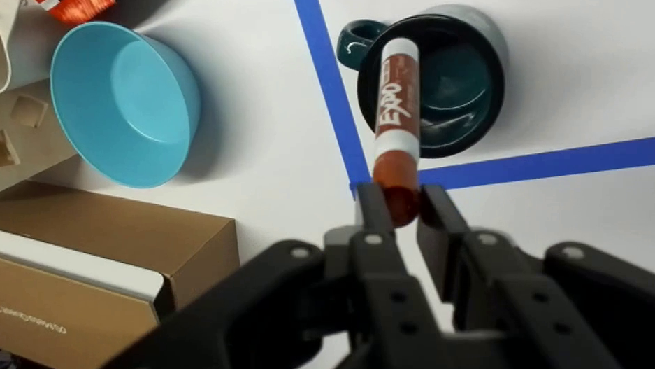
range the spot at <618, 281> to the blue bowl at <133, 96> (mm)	556
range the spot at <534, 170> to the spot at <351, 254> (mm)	375
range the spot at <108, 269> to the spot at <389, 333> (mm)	494
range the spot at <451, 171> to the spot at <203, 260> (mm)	278
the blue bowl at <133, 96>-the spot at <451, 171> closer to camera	spot at <451, 171>
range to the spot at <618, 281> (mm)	113
